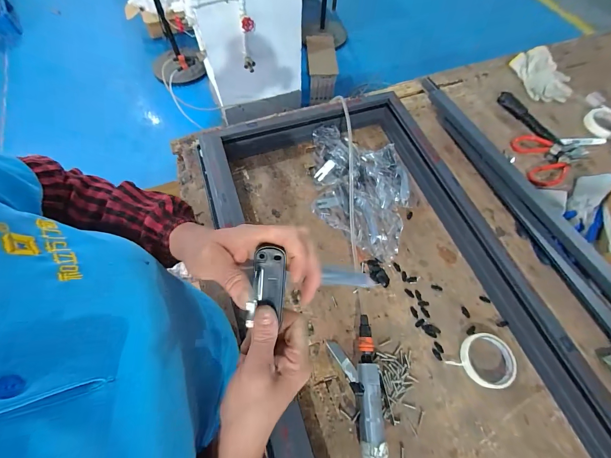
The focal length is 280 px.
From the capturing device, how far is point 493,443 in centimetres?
46.7

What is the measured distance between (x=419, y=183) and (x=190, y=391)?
0.644 metres

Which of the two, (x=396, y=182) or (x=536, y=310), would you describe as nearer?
(x=536, y=310)

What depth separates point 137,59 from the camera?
7.442 feet

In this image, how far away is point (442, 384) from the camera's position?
0.504 metres

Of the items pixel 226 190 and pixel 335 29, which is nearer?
pixel 226 190

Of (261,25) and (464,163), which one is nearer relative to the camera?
(464,163)

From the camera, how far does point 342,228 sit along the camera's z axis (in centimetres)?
63.9

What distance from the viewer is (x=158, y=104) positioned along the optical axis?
2.134 m

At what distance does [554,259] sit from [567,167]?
26.1 centimetres

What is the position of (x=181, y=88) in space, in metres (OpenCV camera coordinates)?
(-0.922, -1.043, 2.091)

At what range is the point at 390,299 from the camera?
57.5cm

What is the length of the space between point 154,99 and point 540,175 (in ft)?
7.972

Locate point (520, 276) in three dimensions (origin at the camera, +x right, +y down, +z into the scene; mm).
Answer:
(417, 92, 545)

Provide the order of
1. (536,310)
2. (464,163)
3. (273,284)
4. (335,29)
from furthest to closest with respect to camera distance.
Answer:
(335,29)
(464,163)
(536,310)
(273,284)

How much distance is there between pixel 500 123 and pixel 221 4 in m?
1.250

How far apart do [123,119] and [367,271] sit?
2.401 metres

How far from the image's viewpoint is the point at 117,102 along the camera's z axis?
2263 millimetres

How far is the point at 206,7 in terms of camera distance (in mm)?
1243

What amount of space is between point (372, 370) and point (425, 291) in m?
0.201

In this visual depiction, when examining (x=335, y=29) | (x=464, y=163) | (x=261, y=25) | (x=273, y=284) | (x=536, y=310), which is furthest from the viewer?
(x=335, y=29)

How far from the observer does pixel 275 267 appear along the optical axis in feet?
0.827

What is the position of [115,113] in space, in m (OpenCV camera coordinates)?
(-1.487, -0.906, 2.200)
